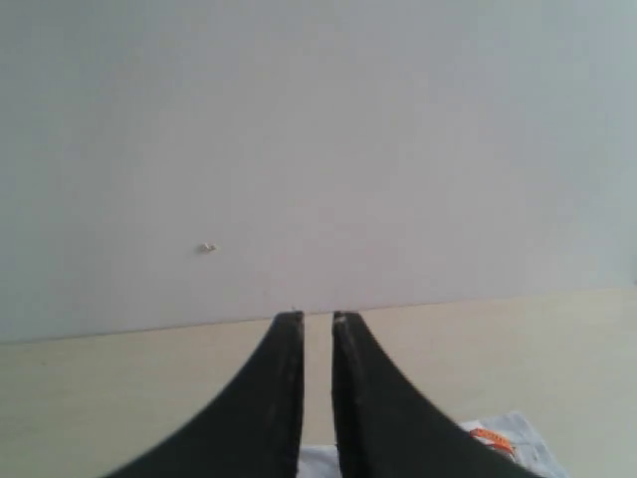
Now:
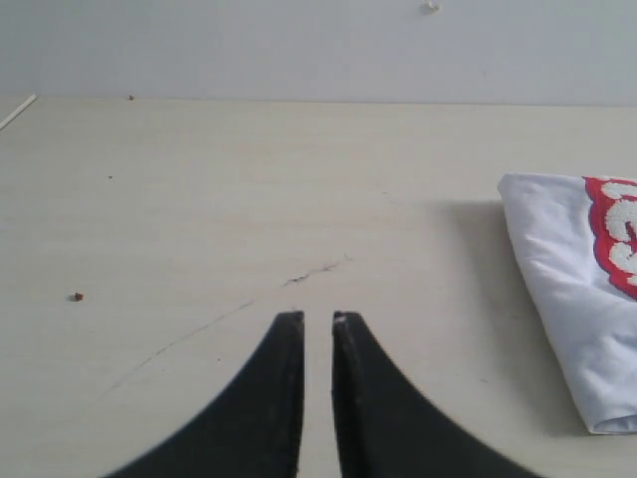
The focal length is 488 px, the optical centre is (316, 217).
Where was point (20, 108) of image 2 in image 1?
out of view
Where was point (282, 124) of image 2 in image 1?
[47, 390]
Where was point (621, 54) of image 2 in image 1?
[371, 275]
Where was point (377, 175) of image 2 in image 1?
hidden
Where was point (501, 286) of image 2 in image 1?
out of view
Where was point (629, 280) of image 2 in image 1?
out of view
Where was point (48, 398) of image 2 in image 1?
out of view
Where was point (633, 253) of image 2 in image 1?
out of view
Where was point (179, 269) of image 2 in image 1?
out of view
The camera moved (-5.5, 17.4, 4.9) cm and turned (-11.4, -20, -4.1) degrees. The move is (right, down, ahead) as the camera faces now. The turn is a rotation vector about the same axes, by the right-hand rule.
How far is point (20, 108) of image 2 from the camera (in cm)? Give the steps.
Same point in image 1: out of view, so can't triangulate
Estimated depth ≈ 61.9 cm
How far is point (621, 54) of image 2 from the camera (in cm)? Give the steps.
Same point in image 1: (371, 275)
Lens distortion: small
With the camera's turn undone = (371, 275) rotated by (11.4, 20, 4.1) degrees = (557, 188)
Parallax in y = 188 - 54 = 134 px
Pixels from centre = 188 - 217 = -29 px
Depth = (focal length × move down - pixels from centre × move ahead) / parallax = (488 × 17.4 - (-29) × 4.9) / 134 = (8491.2 - (-142.1)) / 134 = 8633.3 / 134 = 64.4 cm
